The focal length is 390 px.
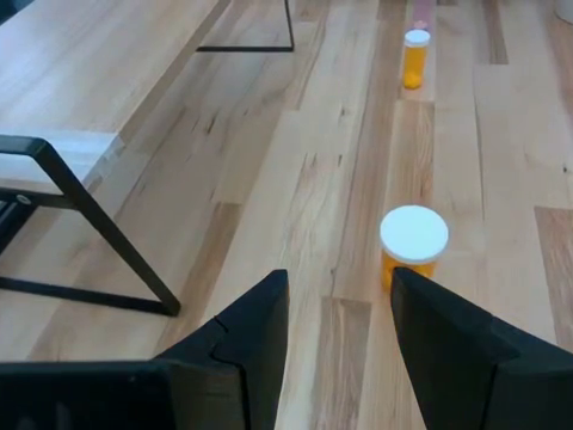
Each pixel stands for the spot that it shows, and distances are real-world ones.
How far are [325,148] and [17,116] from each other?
10.62 inches

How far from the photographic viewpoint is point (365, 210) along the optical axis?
14.09 inches

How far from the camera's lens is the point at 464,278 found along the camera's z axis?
0.30m

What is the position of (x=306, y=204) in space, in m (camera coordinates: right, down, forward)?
(0.019, -0.010, 0.372)

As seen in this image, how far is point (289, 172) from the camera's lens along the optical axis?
40.3 cm

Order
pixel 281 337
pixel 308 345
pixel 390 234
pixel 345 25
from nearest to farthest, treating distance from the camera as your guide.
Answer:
pixel 281 337, pixel 390 234, pixel 308 345, pixel 345 25

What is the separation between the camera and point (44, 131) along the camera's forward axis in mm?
244

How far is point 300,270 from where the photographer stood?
12.92 inches

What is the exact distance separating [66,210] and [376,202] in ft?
1.04

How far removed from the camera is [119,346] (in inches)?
12.12

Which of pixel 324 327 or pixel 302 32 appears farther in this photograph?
pixel 302 32

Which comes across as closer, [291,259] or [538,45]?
[291,259]

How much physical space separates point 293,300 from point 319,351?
0.155ft

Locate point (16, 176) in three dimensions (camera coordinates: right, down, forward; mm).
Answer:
(-152, -22, 223)

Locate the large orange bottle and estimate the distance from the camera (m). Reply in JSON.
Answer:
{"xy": [412, 244], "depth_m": 0.251}

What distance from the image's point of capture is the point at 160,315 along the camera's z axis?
0.32 m

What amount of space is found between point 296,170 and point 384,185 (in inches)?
3.61

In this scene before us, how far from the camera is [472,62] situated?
1.576ft
